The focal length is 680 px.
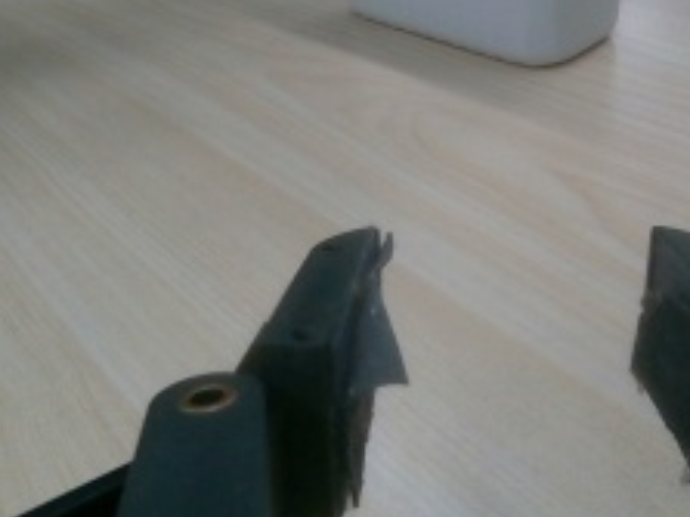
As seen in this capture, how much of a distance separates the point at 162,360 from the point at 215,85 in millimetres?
170

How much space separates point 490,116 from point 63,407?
7.07 inches

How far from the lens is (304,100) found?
0.977 ft

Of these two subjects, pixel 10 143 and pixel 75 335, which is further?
pixel 10 143

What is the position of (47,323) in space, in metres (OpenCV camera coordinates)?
(-0.085, 0.019, 0.212)

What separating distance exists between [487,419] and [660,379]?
75mm

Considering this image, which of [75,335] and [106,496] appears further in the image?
[75,335]

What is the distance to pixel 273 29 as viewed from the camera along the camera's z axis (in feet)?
1.208

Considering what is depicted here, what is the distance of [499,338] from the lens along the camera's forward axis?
176mm

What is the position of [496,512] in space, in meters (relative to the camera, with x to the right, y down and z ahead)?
(0.032, 0.054, 0.140)

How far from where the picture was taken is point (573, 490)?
0.140 m

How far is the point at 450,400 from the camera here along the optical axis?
0.538 ft

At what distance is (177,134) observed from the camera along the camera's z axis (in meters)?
0.290

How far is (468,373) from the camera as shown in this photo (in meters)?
0.169

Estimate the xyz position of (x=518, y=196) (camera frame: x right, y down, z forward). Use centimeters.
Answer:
(5.9, -2.1, 22.2)

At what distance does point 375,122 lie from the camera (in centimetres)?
27.5

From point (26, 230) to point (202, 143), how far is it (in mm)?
70

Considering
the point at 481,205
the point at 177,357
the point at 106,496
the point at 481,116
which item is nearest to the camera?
the point at 106,496

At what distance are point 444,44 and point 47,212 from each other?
188 mm

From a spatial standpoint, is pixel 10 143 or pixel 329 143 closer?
pixel 329 143

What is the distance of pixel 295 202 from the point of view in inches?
9.43

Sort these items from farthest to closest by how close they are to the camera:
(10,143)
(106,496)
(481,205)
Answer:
(10,143), (481,205), (106,496)

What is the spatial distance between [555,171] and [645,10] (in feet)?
0.524
